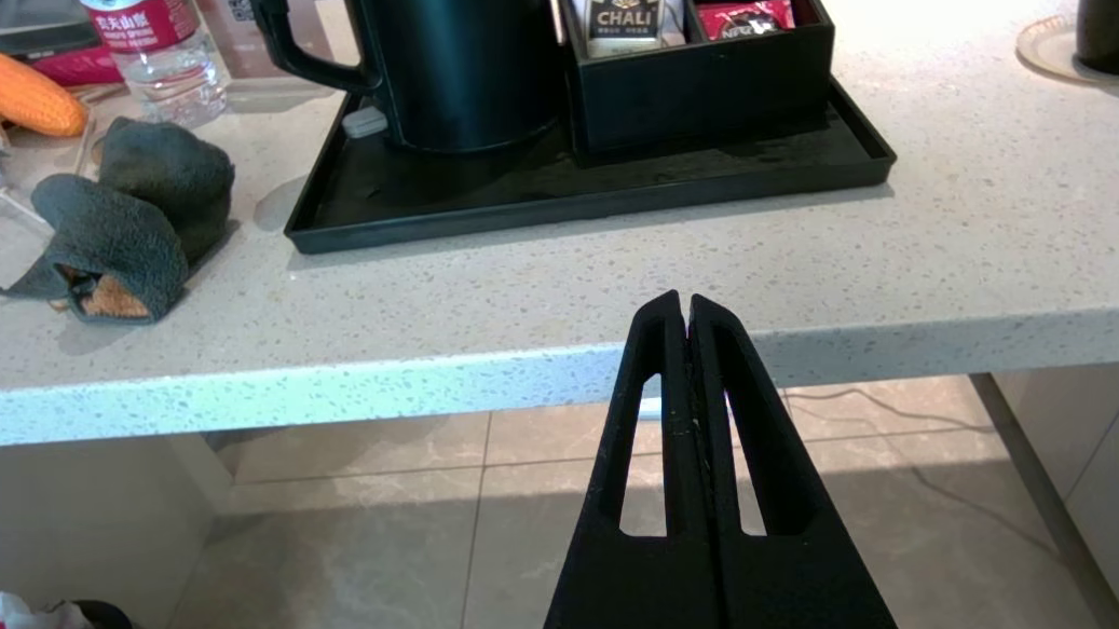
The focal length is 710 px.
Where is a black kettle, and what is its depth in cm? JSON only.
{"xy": [458, 72], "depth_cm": 44.2}
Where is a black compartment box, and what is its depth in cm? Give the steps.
Position in the image: (697, 91)
Edges: (567, 58), (832, 48)
Size in the image = sqrt((832 - 567)**2 + (58 - 48)**2) = 265 px
Real size ~ 17.1 cm
Depth = focal length * real size / size in the image = 710 * 17.1 / 265 = 45.8 cm
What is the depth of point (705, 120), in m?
0.477
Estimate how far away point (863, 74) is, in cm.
54.1
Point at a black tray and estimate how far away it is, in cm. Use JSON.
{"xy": [386, 196], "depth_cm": 44.5}
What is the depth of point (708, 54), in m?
0.447
